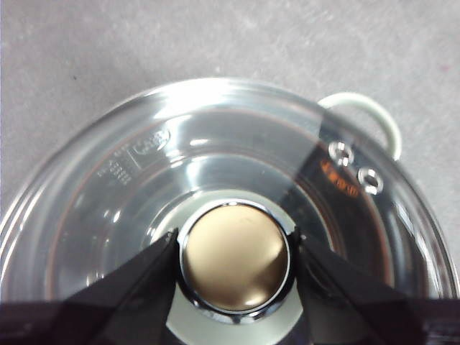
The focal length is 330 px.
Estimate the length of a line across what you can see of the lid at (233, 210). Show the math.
True size ≈ 24.3 cm
Endpoints: (8, 210), (428, 210)
Size in the image = 428 − 8 = 420 px
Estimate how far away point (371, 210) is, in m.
0.20
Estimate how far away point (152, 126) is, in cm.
20.7
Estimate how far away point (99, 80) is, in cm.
36.3
